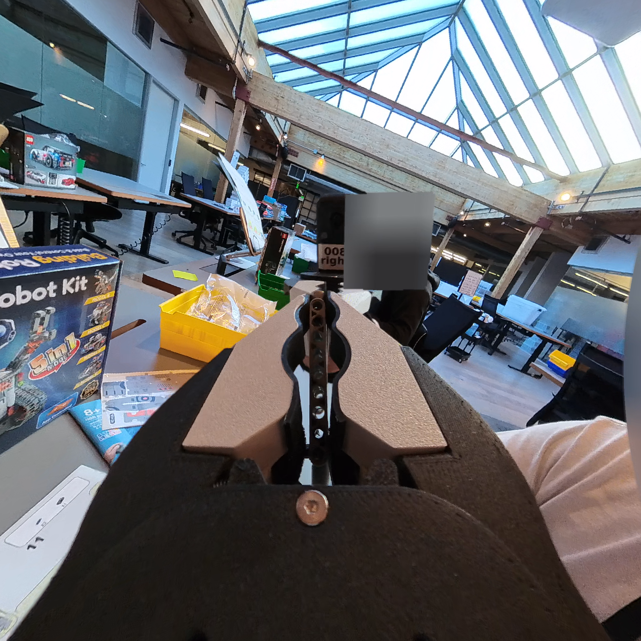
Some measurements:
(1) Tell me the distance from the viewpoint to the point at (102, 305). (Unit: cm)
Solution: around 35.7 cm
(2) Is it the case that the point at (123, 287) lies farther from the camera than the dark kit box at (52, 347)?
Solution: yes
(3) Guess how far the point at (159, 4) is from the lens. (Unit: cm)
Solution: around 439.7 cm
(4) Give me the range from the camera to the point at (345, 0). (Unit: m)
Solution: around 4.636 m
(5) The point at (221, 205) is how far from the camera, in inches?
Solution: around 190.5 in
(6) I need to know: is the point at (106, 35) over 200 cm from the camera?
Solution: yes
